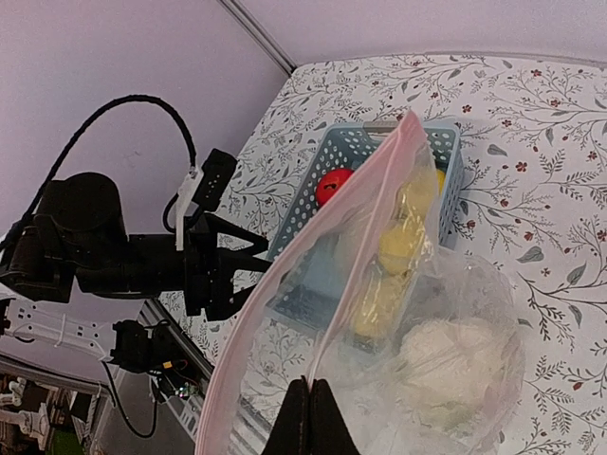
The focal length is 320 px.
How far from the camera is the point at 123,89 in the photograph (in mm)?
578

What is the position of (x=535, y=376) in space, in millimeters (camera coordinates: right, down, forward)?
(243, 159, 255)

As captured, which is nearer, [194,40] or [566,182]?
[566,182]

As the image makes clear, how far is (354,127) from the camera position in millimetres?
453

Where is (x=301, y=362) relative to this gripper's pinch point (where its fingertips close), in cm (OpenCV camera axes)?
(-0.7, 14.0, 33.4)

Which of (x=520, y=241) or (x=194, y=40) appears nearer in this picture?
(x=520, y=241)

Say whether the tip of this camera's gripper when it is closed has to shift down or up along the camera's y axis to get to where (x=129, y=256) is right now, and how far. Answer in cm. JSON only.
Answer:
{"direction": "up", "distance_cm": 2.5}

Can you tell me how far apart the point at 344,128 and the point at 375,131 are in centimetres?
5.0

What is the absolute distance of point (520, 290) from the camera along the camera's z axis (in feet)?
1.003

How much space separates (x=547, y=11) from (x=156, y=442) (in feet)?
3.461

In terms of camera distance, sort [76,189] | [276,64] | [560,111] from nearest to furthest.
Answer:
[76,189], [560,111], [276,64]

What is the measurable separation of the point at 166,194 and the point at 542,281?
0.740 m

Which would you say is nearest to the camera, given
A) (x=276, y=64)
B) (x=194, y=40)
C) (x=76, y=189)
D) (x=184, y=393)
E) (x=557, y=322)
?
(x=76, y=189)

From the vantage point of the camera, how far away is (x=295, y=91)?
753 mm

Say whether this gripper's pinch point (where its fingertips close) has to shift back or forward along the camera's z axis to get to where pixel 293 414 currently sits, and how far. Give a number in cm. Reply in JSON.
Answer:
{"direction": "back", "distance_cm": 2.2}

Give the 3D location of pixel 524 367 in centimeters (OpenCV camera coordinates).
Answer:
(23.2, 15.0, 26.6)

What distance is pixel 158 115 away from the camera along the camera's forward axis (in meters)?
0.652

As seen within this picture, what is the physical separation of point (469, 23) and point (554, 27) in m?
0.154

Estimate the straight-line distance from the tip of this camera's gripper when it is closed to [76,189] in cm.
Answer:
22.4

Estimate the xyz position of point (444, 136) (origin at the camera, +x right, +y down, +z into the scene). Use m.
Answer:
(0.173, -0.111, 0.367)

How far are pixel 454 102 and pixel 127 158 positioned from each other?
657 millimetres

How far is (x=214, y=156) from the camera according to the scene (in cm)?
26.7

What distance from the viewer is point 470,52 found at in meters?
0.490

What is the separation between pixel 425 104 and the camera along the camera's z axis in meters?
0.501

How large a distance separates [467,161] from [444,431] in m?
0.346

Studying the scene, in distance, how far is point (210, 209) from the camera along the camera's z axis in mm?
279

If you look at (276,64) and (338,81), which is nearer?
(338,81)
